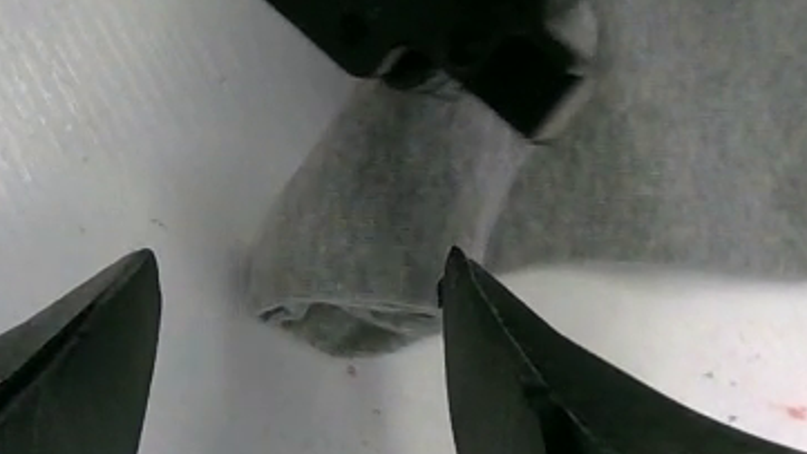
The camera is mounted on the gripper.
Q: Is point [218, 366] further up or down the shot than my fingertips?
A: down
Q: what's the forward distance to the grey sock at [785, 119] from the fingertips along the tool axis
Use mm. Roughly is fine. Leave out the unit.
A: 68
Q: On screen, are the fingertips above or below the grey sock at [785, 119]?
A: below
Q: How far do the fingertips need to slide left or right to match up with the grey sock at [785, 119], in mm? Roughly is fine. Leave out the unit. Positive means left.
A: -118
